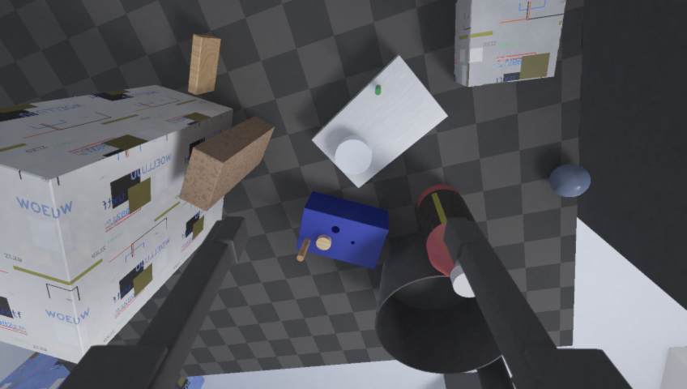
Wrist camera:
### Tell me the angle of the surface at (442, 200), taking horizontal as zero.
90°

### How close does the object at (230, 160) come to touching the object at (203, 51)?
5.9 cm

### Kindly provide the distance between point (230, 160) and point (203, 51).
14.3 cm

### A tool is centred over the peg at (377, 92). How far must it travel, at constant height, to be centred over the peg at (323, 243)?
20.4 cm

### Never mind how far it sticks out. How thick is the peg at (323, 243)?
1.9 cm

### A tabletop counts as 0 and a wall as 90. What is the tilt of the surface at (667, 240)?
90°

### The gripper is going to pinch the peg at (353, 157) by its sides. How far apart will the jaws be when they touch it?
4.2 cm

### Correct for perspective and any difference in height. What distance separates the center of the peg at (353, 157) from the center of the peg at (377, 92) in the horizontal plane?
7.9 cm

